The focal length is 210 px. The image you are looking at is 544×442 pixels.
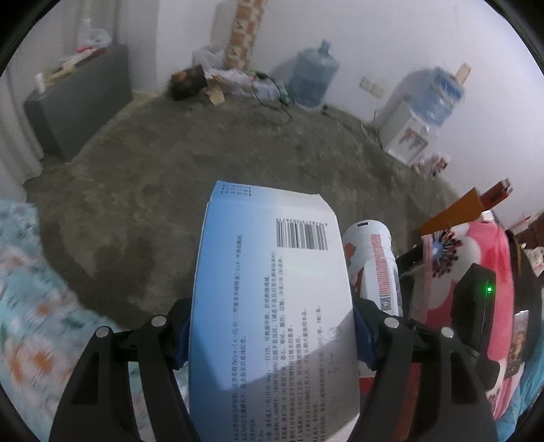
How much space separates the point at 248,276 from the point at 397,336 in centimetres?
7.0

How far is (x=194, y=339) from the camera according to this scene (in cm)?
7.0

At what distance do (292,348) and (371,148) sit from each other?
1.37 metres

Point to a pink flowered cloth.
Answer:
(476,255)

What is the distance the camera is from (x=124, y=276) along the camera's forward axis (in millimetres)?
512

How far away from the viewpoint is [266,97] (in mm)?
1048

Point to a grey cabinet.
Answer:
[78,101]

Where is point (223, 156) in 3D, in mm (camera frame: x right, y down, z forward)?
(-198, -288, 797)

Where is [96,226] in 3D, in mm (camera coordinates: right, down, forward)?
(-614, -6, 539)

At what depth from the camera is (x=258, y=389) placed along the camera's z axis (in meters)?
0.06

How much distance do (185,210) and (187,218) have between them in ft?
0.11

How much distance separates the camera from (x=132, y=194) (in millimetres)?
628

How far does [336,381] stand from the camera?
0.07 m

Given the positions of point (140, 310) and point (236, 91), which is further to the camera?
point (236, 91)

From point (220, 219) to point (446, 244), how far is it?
0.48 meters

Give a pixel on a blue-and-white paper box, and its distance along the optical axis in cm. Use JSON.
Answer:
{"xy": [272, 292], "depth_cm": 8.9}

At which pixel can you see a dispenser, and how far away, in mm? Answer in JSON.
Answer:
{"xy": [408, 133], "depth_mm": 1040}

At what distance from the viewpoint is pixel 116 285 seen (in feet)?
1.61

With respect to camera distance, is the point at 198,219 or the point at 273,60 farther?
the point at 273,60

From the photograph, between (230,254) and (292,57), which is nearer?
(230,254)

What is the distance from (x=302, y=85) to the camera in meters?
1.03

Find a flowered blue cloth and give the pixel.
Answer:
(30, 306)
